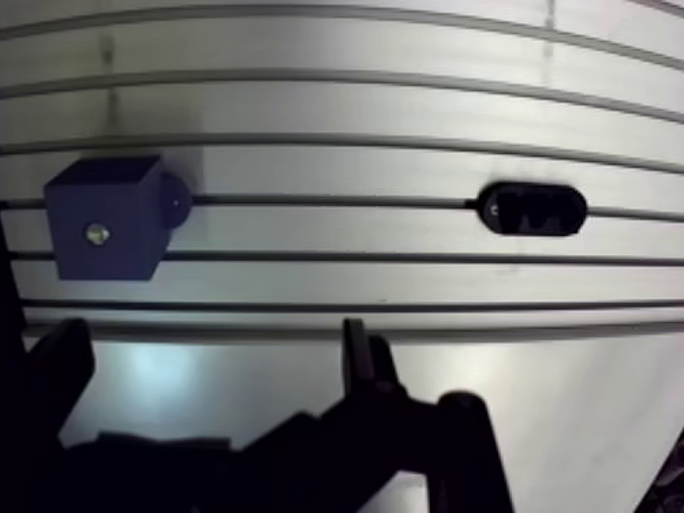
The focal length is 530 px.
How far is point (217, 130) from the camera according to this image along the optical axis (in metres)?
0.386

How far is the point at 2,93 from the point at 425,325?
0.432m

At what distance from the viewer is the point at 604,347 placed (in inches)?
19.68

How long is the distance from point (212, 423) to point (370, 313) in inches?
7.76

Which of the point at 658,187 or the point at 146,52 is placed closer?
the point at 146,52

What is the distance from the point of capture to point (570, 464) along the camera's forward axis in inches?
22.71

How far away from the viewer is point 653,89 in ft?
1.297

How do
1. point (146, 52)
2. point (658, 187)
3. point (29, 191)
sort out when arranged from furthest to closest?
point (658, 187) → point (29, 191) → point (146, 52)

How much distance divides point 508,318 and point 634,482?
1.289 ft

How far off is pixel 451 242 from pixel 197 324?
0.778ft

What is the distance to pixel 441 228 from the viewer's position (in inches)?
17.29

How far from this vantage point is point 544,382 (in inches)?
20.15

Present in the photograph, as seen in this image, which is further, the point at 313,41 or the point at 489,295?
the point at 489,295

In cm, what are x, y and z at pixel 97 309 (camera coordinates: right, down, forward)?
(-22.6, 4.8, 44.7)

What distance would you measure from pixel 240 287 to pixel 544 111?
0.299m

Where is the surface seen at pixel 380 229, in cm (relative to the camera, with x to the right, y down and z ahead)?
(3.2, -2.2, 43.5)

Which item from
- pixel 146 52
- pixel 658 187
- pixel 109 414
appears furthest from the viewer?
pixel 109 414

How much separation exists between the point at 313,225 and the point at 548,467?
0.425 m

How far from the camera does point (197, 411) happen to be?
0.489m

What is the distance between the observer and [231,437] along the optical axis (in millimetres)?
507

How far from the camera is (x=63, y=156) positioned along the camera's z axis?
38.1 cm

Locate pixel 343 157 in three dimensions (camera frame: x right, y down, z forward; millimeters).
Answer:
(1, -77, 406)

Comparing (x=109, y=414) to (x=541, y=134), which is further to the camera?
(x=109, y=414)
